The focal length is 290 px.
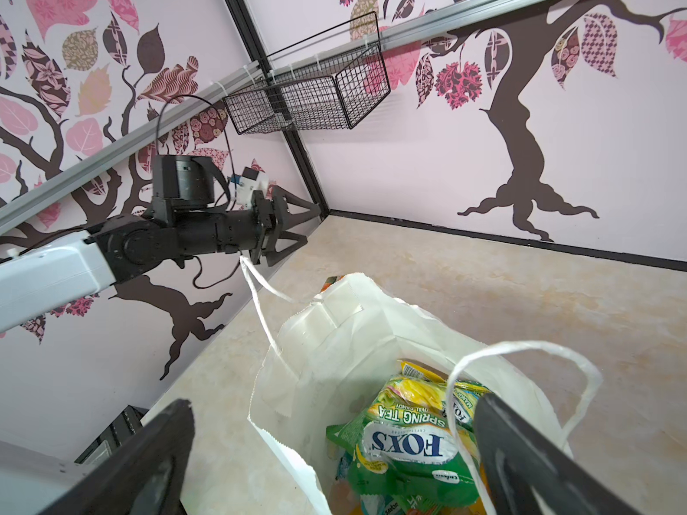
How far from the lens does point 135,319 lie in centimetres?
66.0

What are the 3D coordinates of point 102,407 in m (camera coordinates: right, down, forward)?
(-0.539, 0.312, 0.643)

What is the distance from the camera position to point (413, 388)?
354mm

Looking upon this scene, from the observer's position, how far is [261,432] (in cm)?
24.6

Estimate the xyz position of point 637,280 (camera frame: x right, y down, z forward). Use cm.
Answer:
(48.2, 3.4, 49.9)

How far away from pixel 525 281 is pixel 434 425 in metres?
0.375

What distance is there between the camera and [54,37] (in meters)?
0.472

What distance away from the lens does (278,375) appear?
0.309 meters

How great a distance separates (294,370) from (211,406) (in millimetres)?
387

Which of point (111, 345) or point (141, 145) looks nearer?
point (141, 145)

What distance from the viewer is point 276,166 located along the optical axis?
2.828 feet

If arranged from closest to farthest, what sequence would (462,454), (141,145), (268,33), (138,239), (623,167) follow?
(462,454), (138,239), (623,167), (141,145), (268,33)

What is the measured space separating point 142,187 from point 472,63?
2.295ft

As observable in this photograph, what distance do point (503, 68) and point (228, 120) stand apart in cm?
61.5

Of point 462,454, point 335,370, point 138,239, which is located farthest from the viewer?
point 335,370

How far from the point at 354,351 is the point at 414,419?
100 millimetres

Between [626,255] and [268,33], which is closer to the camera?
[626,255]

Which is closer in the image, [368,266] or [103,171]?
[103,171]

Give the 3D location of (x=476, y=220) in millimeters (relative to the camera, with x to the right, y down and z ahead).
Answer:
(316, -86, 705)

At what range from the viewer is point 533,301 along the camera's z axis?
0.533 metres

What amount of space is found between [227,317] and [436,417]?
2.205ft

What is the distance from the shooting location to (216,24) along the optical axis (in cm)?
65.8

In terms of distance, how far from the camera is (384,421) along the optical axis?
32.7cm
